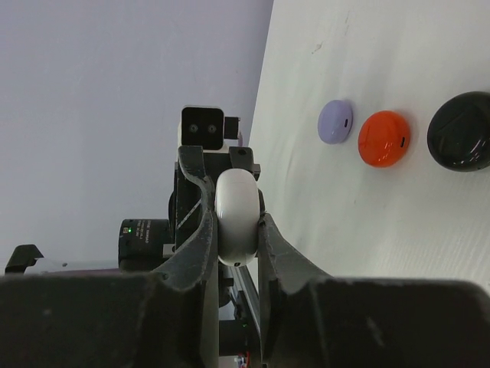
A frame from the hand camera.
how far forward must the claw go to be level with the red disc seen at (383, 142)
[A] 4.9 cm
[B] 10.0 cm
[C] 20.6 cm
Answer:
B
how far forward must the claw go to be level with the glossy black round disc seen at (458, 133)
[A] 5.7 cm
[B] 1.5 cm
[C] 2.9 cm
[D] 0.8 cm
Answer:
A
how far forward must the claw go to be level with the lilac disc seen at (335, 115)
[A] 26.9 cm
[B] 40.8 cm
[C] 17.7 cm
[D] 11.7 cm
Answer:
C
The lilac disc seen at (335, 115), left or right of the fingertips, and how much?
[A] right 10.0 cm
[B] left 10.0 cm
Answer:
A
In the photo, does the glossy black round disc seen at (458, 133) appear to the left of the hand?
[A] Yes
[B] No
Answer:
B
